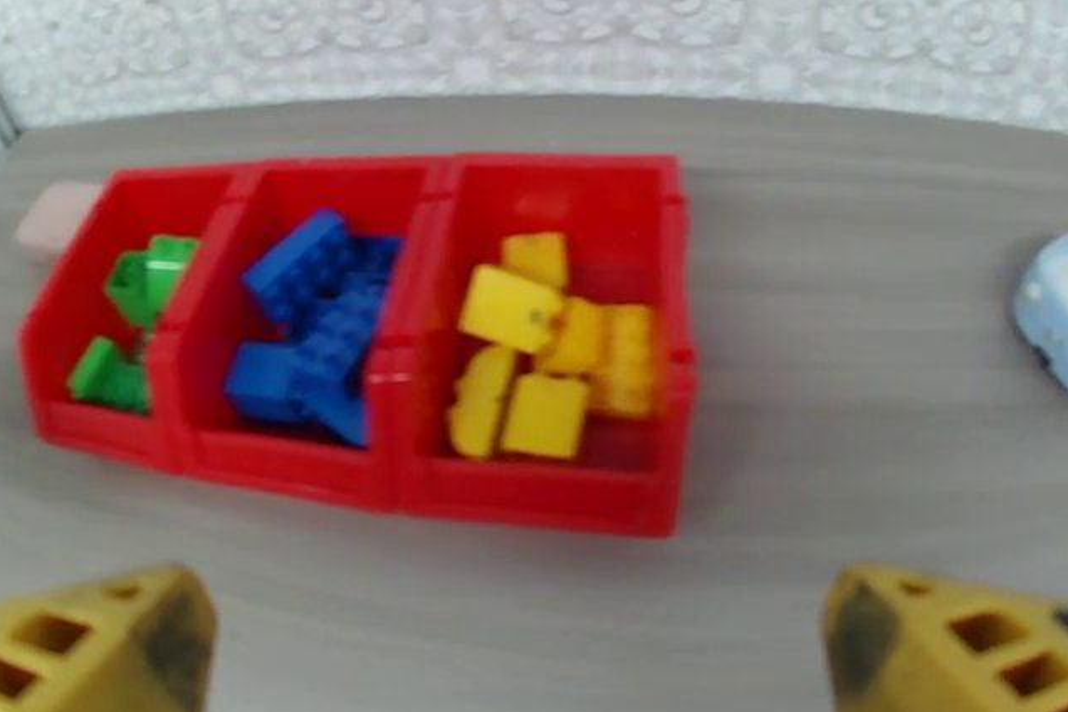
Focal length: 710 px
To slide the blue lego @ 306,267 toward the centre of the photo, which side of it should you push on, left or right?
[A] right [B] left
[B]
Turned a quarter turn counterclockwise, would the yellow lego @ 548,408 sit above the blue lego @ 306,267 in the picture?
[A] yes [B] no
[A]
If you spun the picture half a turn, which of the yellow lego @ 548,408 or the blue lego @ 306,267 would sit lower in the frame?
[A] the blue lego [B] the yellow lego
[A]
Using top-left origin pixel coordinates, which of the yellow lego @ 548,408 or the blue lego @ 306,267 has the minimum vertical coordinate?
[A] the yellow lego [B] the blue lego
[B]
